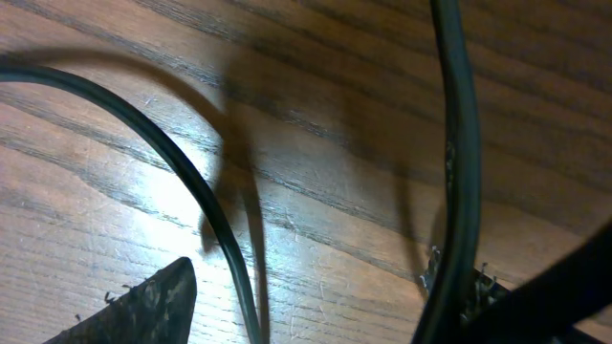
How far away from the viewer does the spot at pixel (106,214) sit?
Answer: 10.0 cm
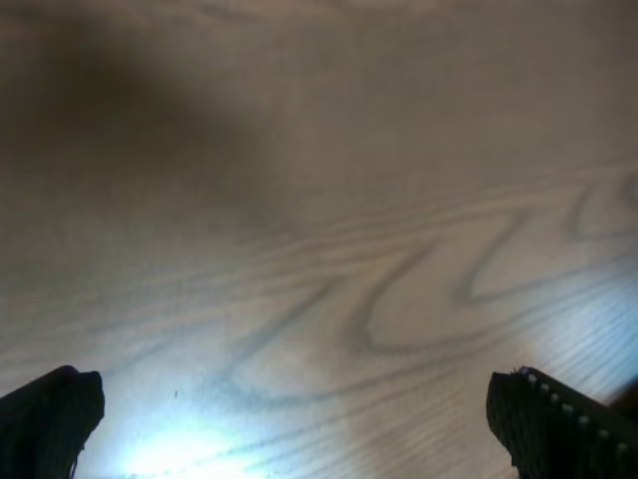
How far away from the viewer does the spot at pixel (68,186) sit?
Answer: 22.8 cm
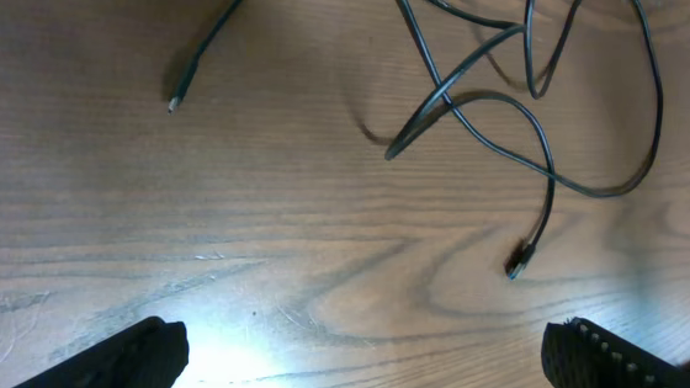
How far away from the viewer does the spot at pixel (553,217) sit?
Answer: 36.1 cm
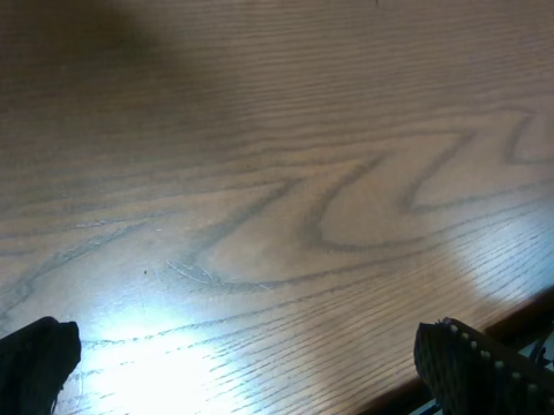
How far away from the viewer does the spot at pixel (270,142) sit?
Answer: 26.8 cm
